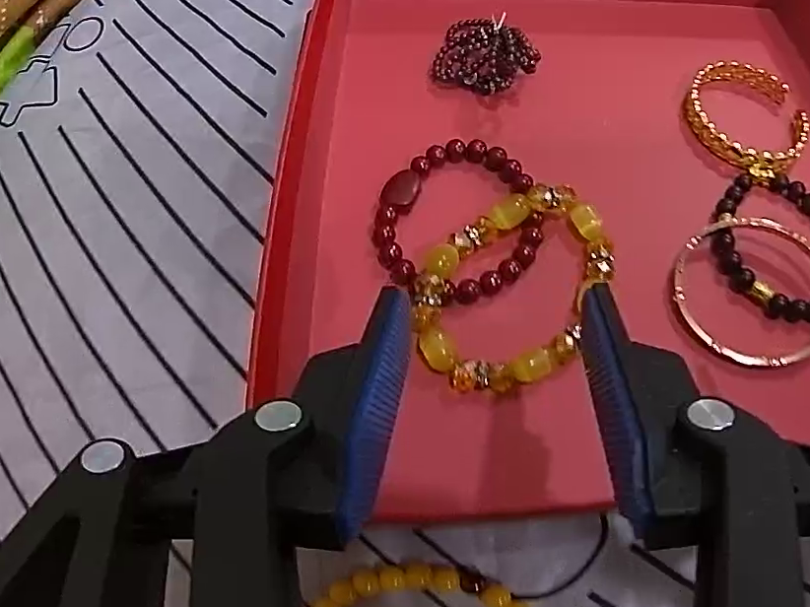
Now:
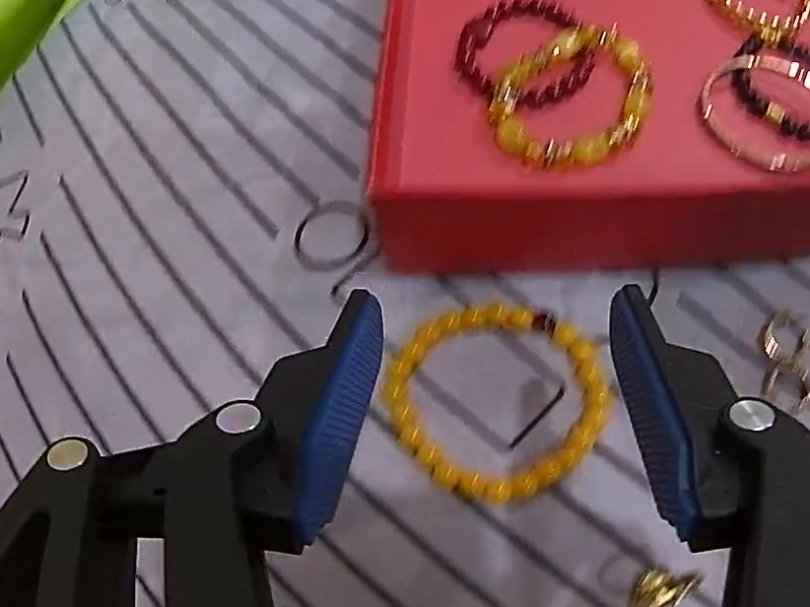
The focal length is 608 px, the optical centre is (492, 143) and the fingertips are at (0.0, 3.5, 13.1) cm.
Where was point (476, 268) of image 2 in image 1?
[395, 515]
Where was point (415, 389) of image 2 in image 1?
out of view
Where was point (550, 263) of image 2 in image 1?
[481, 510]
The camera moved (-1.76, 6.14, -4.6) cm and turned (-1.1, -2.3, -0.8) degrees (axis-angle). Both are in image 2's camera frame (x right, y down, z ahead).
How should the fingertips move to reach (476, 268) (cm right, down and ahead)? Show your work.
Same point in image 1: (395, 515)
Lens distortion: too large to triangulate
Depth by eye: about 18.6 cm
Right of the camera = (x - centre x) * depth / focal length = (476 - 492) * 18.6 / 608 = -0.5 cm
Down from the camera = (y - centre y) * depth / focal length = (268 - 143) * 18.6 / 608 = 3.8 cm
From the fingertips = (right, down, depth) - fingertips = (-0.5, 3.8, 18.6) - (0.0, 3.5, 13.1) = (-0.5, 0.3, 5.5) cm
Between the fingers? no
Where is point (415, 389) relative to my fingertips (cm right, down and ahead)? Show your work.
Same point in image 1: out of view, so can't triangulate
Depth by eye: about 16.9 cm
Right of the camera: about -2.3 cm
Down from the camera: about 7.3 cm
From the fingertips = (right, down, depth) - fingertips = (-2.3, 7.3, 16.9) - (0.0, 3.5, 13.1) = (-2.3, 3.8, 3.8) cm
Between the fingers? no
